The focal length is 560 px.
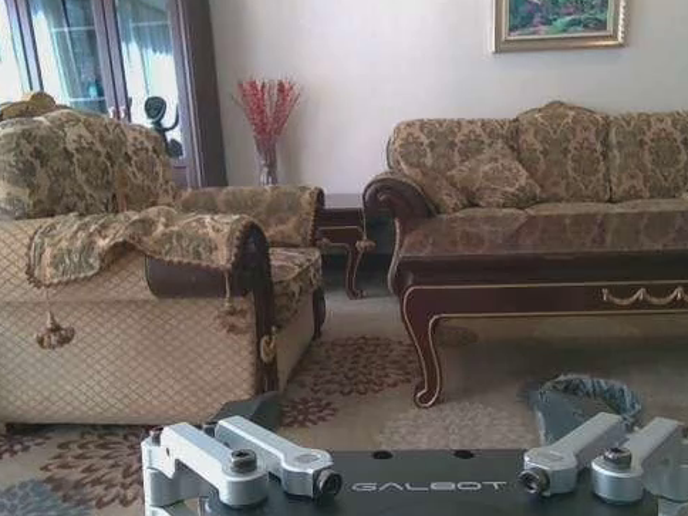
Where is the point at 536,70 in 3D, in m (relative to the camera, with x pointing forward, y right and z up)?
(3.467, 1.210, 1.178)

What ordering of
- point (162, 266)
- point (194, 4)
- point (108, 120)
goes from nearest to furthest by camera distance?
point (162, 266) → point (108, 120) → point (194, 4)

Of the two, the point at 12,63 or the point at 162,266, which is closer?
the point at 162,266

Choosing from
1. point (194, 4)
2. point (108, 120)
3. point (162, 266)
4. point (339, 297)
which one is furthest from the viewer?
point (194, 4)

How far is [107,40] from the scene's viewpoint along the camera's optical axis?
3.392 metres

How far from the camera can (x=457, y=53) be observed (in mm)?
3516

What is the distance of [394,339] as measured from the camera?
2440mm

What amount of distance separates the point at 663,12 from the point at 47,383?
3724 mm

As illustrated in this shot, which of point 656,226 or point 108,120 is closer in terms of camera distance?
point 656,226

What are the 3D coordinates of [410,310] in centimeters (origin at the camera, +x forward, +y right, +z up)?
(174.5, 20.8, -16.5)

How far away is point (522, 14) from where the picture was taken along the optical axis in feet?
11.170

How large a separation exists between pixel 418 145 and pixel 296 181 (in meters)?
0.795

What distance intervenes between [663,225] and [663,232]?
0.497 feet

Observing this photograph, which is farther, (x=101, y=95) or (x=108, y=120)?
(x=101, y=95)

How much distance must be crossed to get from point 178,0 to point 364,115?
1265 millimetres

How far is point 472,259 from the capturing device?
1650 millimetres

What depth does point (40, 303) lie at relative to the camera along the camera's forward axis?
1.566m

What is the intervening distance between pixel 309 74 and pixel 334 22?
359 millimetres

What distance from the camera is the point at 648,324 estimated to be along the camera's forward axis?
2410mm

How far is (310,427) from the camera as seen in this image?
172.4cm

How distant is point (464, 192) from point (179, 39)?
6.105 feet

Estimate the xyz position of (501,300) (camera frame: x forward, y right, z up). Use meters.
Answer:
(1.694, 0.484, -0.132)

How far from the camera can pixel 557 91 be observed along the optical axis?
136.77 inches
